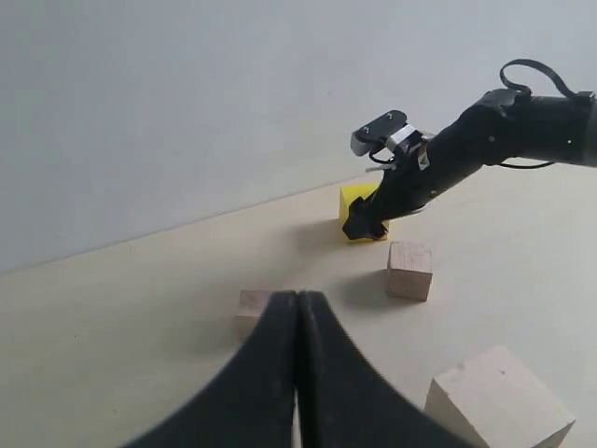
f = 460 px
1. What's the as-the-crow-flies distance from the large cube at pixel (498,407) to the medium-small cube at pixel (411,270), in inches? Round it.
8
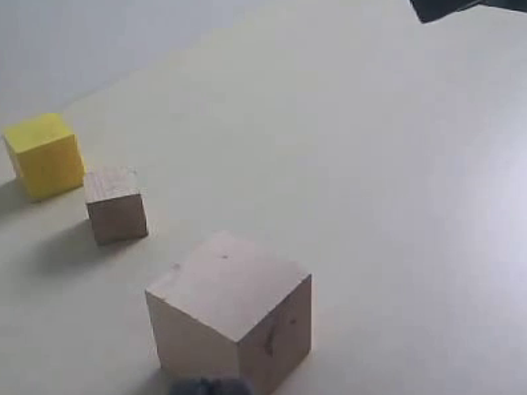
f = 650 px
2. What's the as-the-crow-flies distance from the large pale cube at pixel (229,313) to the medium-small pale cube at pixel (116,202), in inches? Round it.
8
